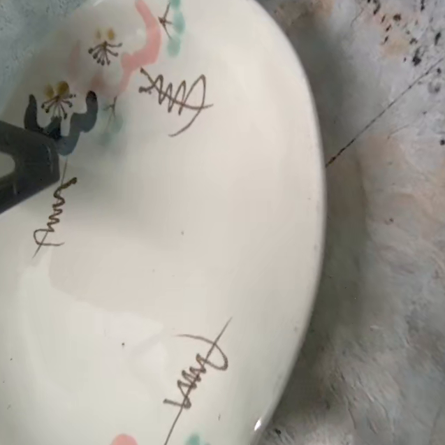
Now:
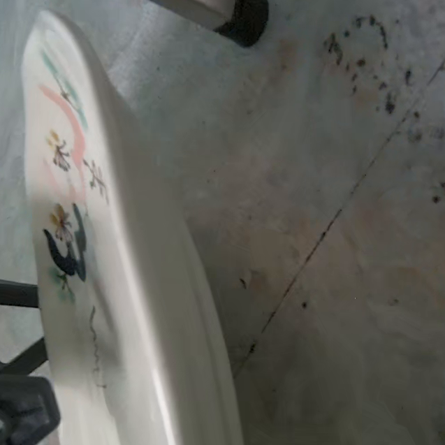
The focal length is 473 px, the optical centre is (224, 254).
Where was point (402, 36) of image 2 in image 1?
[438, 3]
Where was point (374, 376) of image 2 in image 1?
[359, 280]
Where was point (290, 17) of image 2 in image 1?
out of view
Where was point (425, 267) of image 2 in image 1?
[423, 195]
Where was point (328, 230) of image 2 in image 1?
[338, 156]
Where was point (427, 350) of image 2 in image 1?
[411, 261]
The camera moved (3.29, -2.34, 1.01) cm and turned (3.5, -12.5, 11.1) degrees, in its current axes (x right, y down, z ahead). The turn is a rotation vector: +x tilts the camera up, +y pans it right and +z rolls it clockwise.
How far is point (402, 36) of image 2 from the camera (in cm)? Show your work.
Match in image 1: (438, 3)
Lens distortion: small, but non-square pixels can throw off triangulation
Depth ≈ 11.3 cm
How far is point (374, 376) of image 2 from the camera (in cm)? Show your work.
Match in image 1: (359, 280)
Lens distortion: small, but non-square pixels can throw off triangulation
Depth ≈ 11.5 cm
